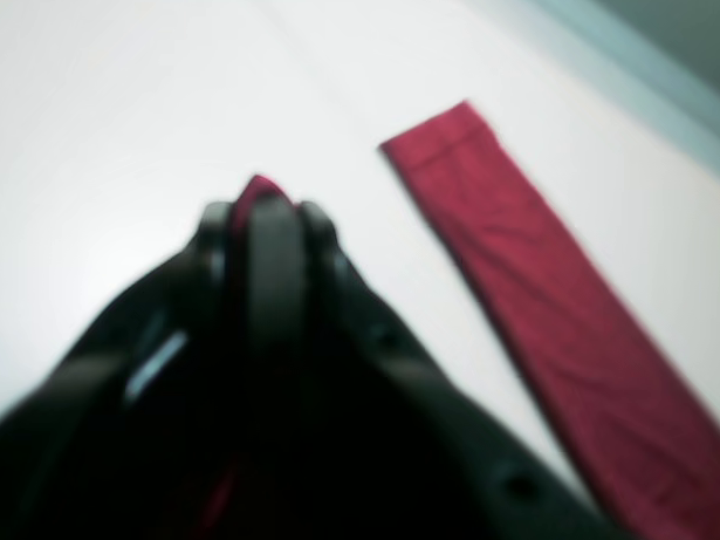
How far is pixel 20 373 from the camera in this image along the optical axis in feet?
0.67

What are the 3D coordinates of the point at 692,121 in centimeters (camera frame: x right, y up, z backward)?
(27.8, 12.7, -60.0)

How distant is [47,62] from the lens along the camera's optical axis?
268mm

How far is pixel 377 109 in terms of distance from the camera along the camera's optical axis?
0.37 m

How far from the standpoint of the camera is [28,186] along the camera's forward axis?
238 mm

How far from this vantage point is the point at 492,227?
381mm

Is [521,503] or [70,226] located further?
[70,226]

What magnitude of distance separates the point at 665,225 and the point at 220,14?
342 mm

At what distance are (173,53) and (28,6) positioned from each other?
7.1 centimetres

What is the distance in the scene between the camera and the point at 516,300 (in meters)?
0.36

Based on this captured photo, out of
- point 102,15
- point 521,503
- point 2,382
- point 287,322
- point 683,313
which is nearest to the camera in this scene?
point 521,503

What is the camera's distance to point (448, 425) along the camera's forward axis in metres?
0.07

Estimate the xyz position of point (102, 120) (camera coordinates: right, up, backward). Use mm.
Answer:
(-115, 68, -272)

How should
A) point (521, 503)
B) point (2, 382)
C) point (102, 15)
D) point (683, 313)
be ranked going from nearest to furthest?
point (521, 503) → point (2, 382) → point (102, 15) → point (683, 313)

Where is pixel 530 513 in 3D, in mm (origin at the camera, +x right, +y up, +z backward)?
(16, -23, -63)

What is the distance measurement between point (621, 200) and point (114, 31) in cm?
35.1

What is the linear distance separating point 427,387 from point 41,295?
0.622 ft

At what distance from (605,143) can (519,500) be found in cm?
47.4

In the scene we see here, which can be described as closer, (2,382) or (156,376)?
(156,376)

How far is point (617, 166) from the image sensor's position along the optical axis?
0.49 meters

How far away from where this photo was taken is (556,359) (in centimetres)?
36.1

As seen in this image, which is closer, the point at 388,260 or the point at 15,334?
the point at 15,334

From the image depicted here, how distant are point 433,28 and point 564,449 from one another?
27.5cm
